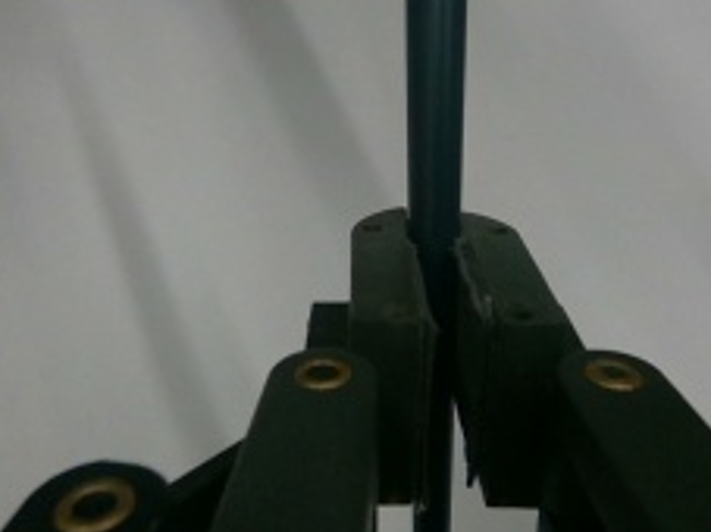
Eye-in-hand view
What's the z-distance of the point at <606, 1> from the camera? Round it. 23 cm
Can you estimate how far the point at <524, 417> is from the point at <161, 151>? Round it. 13 cm
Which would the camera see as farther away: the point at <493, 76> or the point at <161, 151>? the point at <493, 76>
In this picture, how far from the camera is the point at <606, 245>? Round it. 19 cm
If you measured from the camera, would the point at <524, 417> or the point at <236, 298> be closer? the point at <524, 417>
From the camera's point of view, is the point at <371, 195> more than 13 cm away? yes
